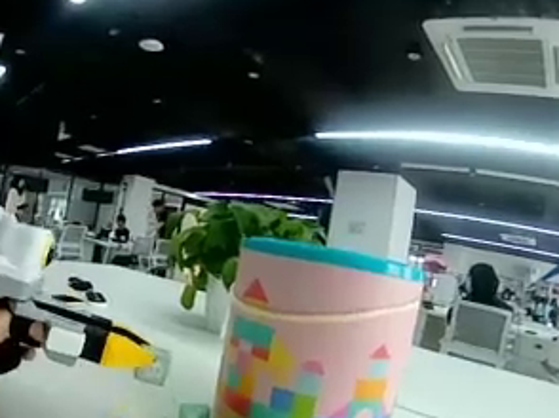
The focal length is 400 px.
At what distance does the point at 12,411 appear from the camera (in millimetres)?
280

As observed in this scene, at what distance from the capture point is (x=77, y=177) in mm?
5409

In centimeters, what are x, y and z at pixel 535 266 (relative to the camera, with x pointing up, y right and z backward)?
(-65.4, 392.7, -515.1)

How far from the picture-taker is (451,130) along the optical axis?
3915 millimetres

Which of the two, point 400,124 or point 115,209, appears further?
point 115,209

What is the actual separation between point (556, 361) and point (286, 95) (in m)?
3.39

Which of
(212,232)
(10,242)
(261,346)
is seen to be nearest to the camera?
(10,242)

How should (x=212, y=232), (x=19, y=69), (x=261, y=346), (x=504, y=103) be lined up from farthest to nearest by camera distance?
(x=19, y=69), (x=504, y=103), (x=212, y=232), (x=261, y=346)

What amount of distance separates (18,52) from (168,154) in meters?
2.61

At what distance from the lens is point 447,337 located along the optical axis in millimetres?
2544

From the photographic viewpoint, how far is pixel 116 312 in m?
0.84

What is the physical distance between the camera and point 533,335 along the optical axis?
8.100 feet

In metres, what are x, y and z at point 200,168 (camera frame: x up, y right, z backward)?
(0.599, -1.104, -5.622)

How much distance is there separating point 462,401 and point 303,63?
10.580ft

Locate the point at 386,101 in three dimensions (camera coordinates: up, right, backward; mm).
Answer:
(1074, 1061, -3740)

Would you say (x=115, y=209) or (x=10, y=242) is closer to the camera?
(x=10, y=242)

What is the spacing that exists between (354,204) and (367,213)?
0.24 m

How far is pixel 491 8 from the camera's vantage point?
76.06 inches

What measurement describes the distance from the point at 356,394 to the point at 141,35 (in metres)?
3.58

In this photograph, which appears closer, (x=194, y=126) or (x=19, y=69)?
(x=19, y=69)

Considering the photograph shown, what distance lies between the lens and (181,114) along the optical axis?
4892mm

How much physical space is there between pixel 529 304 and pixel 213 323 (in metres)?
5.60

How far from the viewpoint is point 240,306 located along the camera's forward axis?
37.2cm
